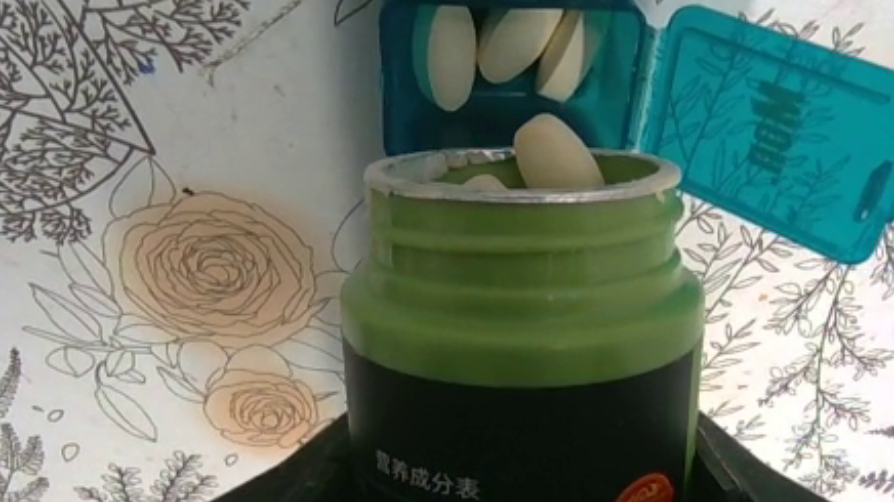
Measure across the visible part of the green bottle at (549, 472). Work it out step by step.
True span: about 4.3 cm
Edge pixels: (357, 472), (685, 472)
Span in pixels = 685 - 357 = 328 px
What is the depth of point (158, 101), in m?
0.137
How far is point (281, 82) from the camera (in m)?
0.137
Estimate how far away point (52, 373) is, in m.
0.174
